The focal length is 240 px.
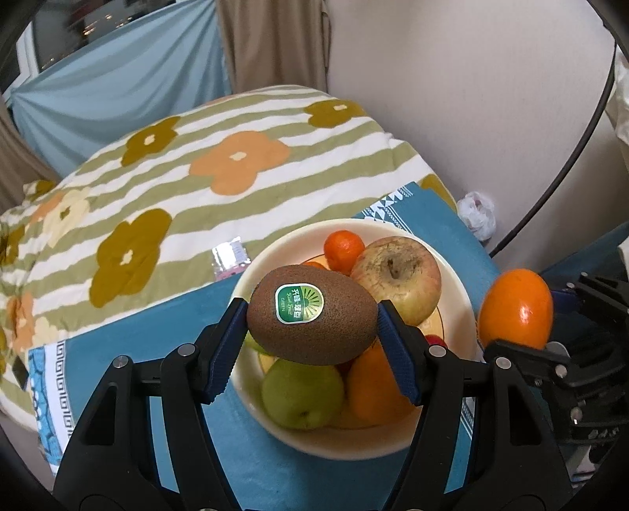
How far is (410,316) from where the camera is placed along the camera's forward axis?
14.4cm

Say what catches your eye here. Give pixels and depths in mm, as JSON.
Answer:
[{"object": "small shiny packet", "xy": [230, 256], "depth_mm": 460}, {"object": "striped flowered blanket", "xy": [197, 165], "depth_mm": 623}, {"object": "cream bowl", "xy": [464, 299], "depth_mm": 172}, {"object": "brown kiwi", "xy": [311, 313], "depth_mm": 94}]

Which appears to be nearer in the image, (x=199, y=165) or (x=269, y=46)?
(x=199, y=165)

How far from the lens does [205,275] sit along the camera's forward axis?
0.431 meters

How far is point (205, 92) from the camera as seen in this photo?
3.519 feet

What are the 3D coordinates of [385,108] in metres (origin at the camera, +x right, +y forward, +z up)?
(0.307, 0.876, 0.555)

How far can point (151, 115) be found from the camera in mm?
976

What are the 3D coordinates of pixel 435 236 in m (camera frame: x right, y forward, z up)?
(0.138, 0.247, 0.005)

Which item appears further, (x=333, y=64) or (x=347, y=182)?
(x=333, y=64)

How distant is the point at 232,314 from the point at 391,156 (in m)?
0.627

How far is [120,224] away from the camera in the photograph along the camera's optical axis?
50.6cm

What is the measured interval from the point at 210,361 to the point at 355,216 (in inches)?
9.68

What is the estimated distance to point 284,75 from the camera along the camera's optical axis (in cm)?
111.1

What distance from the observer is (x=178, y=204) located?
53.5 centimetres

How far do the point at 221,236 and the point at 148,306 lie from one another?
21.8cm

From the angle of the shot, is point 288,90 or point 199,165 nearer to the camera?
point 199,165

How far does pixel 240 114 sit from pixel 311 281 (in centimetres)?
87.7

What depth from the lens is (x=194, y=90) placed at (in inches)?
40.38
